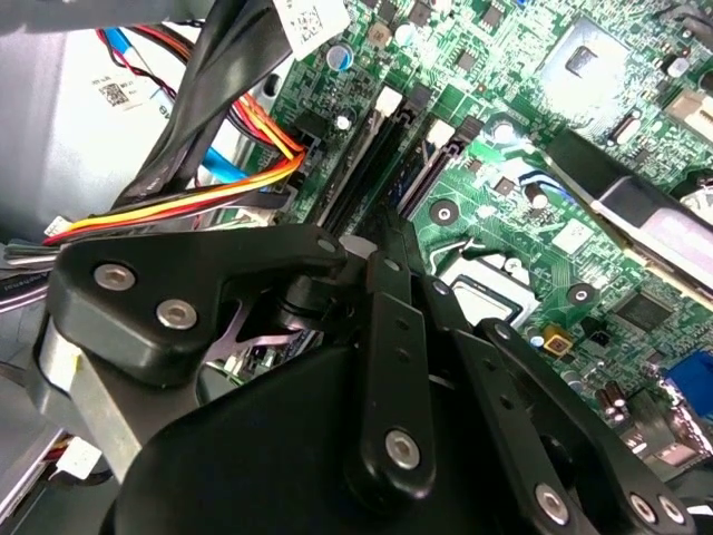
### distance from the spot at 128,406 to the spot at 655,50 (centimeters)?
around 18.3 cm

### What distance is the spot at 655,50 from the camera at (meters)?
around 0.147 m

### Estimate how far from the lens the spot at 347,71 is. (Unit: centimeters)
around 15.8 cm

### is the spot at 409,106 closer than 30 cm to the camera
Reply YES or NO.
YES

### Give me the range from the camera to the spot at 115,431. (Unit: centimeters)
around 6.8 cm

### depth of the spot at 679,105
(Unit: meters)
around 0.150 m

